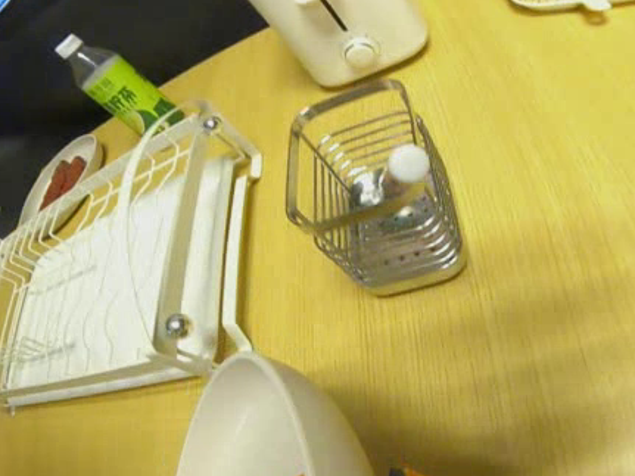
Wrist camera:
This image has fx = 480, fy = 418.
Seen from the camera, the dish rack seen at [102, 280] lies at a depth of 47.7 cm.
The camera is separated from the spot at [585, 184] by 24.8 cm.
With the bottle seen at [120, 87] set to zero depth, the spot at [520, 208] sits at -22.7 cm.
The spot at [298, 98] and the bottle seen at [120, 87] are 20.6 cm apart.
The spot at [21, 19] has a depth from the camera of 60.4 cm.
